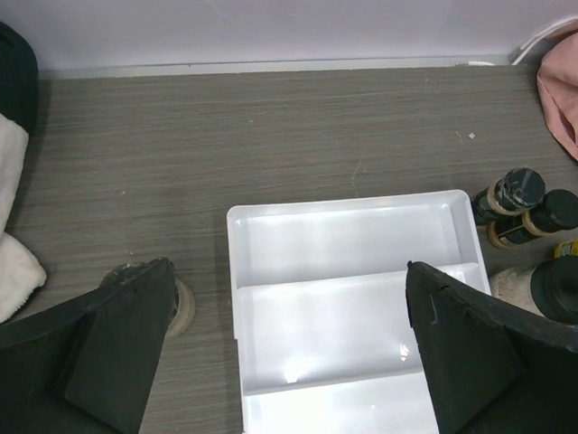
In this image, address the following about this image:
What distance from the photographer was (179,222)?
444 millimetres

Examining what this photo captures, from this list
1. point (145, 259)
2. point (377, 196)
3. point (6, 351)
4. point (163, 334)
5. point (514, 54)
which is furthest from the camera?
point (514, 54)

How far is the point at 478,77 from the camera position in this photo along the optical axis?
52.6cm

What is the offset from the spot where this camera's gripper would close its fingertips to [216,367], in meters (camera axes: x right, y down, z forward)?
(-0.075, 0.137, 0.254)

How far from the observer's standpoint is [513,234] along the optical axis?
418 mm

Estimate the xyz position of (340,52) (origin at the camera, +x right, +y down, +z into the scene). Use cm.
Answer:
(6.9, -22.2, 52.8)

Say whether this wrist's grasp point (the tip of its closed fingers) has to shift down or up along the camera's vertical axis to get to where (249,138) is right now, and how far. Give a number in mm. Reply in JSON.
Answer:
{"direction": "up", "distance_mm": 114}

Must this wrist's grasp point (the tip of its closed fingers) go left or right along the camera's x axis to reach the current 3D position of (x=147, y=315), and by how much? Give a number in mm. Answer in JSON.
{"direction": "left", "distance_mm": 44}

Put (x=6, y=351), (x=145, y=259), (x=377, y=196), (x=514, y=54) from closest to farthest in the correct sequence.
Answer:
(x=6, y=351), (x=145, y=259), (x=377, y=196), (x=514, y=54)

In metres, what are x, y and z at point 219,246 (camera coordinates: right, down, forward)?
(-0.078, 0.033, 0.439)

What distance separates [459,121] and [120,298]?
504 millimetres

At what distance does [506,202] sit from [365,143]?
7.06 inches

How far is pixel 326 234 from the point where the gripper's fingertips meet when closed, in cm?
30.1

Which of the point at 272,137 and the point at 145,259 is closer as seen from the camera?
the point at 145,259

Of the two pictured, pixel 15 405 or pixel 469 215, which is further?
pixel 469 215

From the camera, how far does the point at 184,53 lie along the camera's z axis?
50.1cm

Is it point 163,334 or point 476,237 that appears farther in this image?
point 476,237

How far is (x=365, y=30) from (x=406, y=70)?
7.9cm

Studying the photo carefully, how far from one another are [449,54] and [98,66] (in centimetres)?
46.8

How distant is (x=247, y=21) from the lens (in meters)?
0.460

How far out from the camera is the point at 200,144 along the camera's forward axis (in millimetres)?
472

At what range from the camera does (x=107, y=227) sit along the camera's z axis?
1.434 feet

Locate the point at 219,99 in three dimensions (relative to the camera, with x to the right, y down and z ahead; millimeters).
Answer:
(-88, -148, 491)

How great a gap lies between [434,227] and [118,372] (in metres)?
0.417

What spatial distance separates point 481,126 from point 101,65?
0.496m

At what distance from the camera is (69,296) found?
41.4cm

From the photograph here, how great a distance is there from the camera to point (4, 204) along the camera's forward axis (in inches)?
15.78
